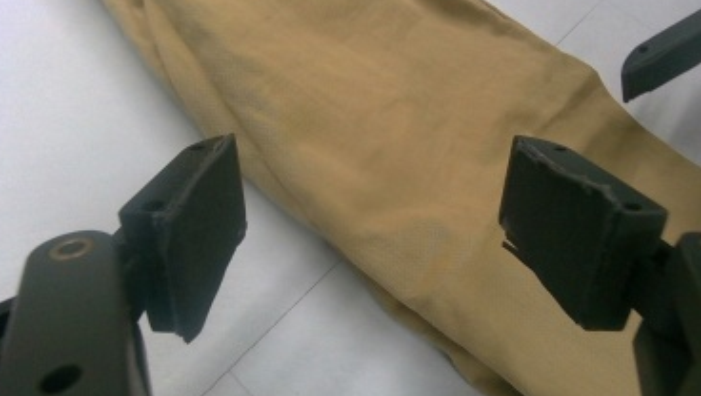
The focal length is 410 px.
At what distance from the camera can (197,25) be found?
166 millimetres

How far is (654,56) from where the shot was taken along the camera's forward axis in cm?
15.8

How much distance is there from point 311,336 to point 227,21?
0.130 meters

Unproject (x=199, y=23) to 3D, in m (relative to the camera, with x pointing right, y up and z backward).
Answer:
(-0.062, 0.071, -0.166)

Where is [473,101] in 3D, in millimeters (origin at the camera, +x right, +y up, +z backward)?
(58, 46, -197)

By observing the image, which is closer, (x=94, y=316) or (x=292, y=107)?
(x=94, y=316)

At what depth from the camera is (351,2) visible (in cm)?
20.2

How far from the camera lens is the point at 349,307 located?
15.0 centimetres

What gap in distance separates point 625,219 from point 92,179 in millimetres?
172

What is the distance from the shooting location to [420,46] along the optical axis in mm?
207

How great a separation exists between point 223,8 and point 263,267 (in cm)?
11.0

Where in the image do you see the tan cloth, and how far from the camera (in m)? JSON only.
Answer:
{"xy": [399, 118], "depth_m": 0.180}

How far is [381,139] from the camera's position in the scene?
0.172m

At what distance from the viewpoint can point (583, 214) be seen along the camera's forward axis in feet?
0.266

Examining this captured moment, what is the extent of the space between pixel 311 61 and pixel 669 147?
0.600 feet

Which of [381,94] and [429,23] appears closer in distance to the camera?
[381,94]

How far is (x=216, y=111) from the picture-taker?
0.531 feet

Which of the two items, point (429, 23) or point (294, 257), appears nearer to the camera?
point (294, 257)
